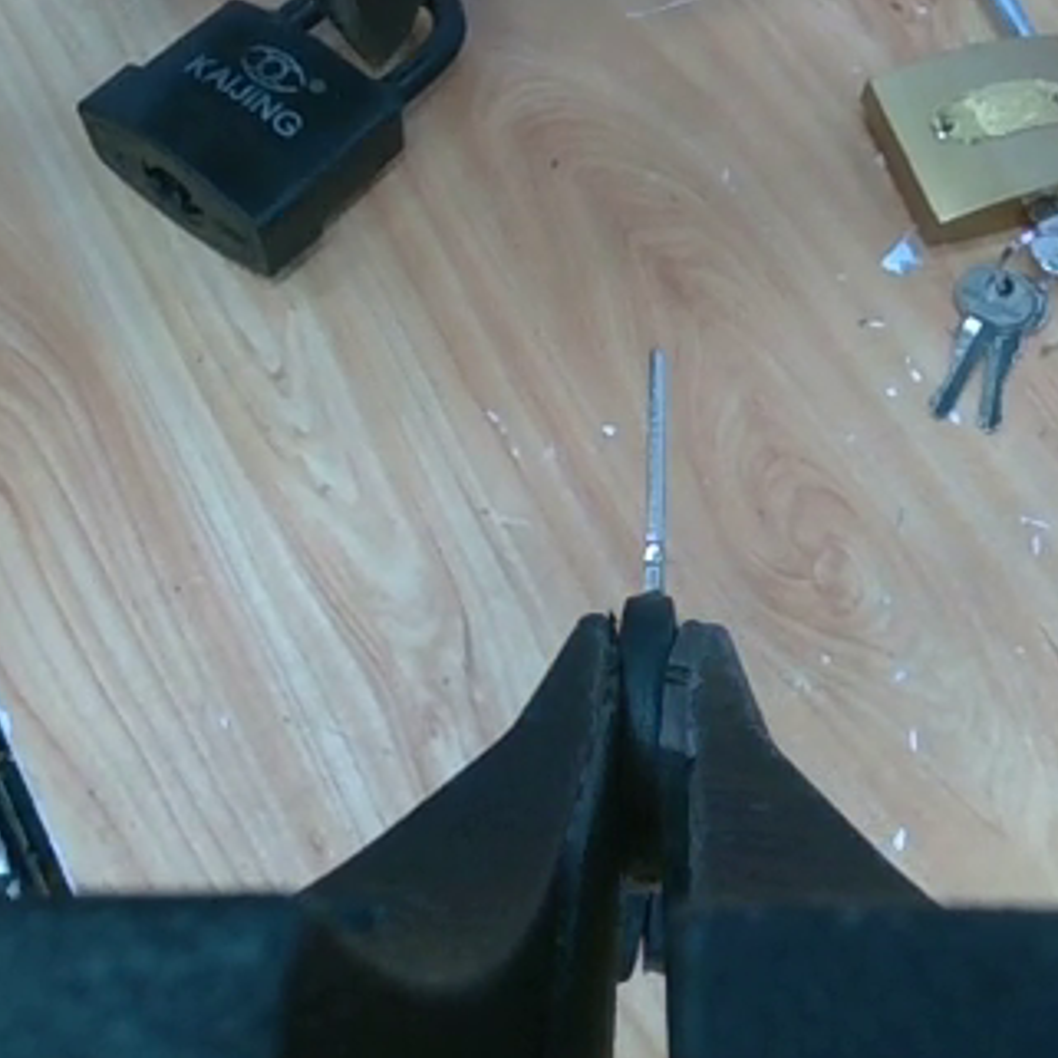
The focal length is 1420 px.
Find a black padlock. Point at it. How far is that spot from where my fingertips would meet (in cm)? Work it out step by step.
Where the fingertips would meet: pixel (661, 660), depth ≈ 14.9 cm
Black padlock: pixel (242, 126), depth ≈ 31.1 cm
Forward = object depth - fingertip depth = 31.1 - 14.9 = 16.2 cm
Right of the fingertips ≈ -9.9 cm
Down from the fingertips ≈ -9.6 cm
Distance = √(forward² + right² + down²) = √(16.2² + (-9.9)² + (-9.6)²) = 21.3 cm
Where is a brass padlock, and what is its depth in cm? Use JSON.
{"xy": [990, 120], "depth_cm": 34.7}
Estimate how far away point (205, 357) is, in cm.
31.8
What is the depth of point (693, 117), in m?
0.36
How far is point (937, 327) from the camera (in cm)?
34.2
